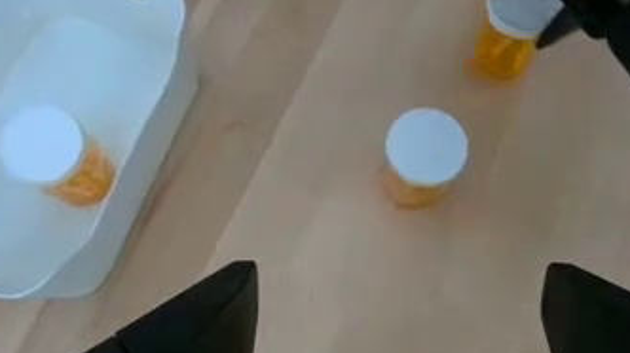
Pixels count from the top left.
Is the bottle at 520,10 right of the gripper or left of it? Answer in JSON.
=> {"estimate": "right"}
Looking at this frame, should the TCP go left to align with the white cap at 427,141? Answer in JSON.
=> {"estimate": false}
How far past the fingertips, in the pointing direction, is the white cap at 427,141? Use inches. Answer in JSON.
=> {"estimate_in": 9.6}
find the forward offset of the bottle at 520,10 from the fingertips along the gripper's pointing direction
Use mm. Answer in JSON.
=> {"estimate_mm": 281}
